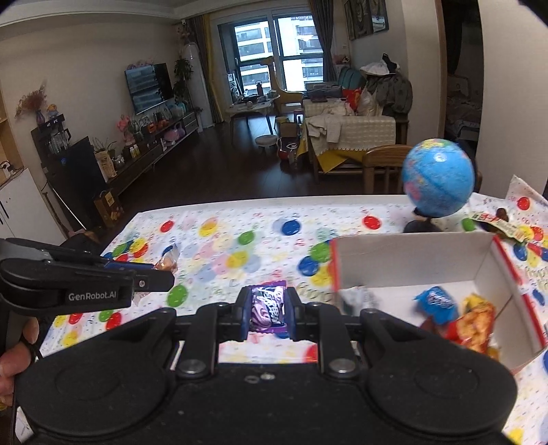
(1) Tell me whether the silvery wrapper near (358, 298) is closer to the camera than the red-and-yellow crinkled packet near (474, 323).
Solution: no
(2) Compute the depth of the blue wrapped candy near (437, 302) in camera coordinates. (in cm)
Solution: Somewhere near 30.1 centimetres.
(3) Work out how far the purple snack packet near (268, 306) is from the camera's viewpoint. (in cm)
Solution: It's about 12.4 centimetres away.
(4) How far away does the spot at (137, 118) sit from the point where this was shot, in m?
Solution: The depth is 2.979 metres.
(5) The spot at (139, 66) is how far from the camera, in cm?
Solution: The spot at (139, 66) sits about 281.6 centimetres away.
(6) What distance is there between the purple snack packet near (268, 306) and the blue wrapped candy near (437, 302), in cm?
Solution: Around 30.7 centimetres, point to point.
